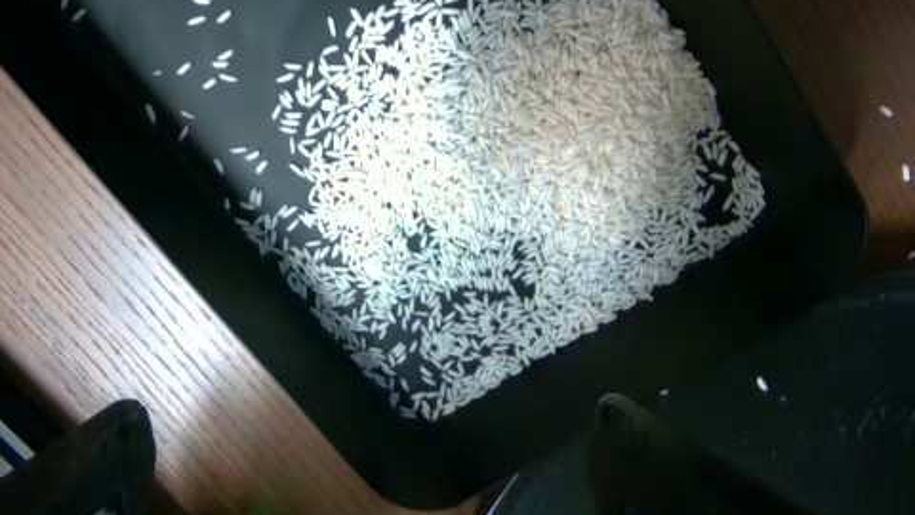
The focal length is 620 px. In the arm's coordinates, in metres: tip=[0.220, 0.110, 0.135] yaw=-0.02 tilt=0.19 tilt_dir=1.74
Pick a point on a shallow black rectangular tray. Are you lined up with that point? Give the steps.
Shallow black rectangular tray: pixel (424, 460)
Going straight down, the gripper lands at: (380, 199)
Error right in the image ≈ 0.019 m
Error up in the image ≈ -0.104 m
Image right, in the arm's axes = (cos(yaw), sin(yaw)) = (cos(-0.02), sin(-0.02)) = (1.000, -0.020)
Image up, in the arm's axes = (-sin(yaw), cos(yaw)) = (0.020, 1.000)
Move = error right · image right + error up · image up = 0.019 · (1.000, -0.020) + (-0.104) · (0.020, 1.000) = (0.017, -0.104) m
Target = tip + move = (0.220, 0.110) + (0.017, -0.104) = (0.237, 0.006) m
Length of the move = √(0.017² + (-0.104)²) = 0.105 m
Lined up (within 0.02 m)? 0.105 ≥ 0.02, so no
